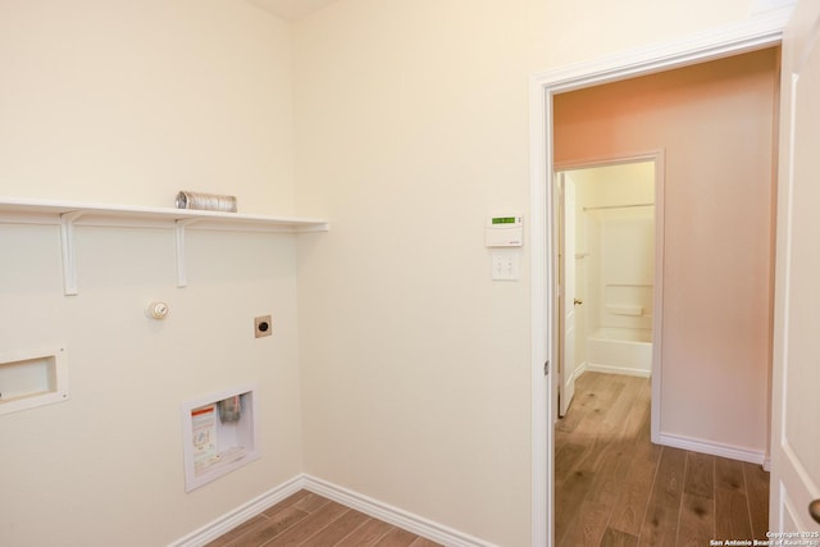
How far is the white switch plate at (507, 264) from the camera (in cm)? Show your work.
Edge pixels: (505, 248), (505, 281)
Physical span ~ 14.4 cm
Span in the image = 281 - 248 = 33 px
Focal length ~ 430 px
Depth = focal length * physical span / span in the image = 430 * 14.4 / 33 = 187.6 cm
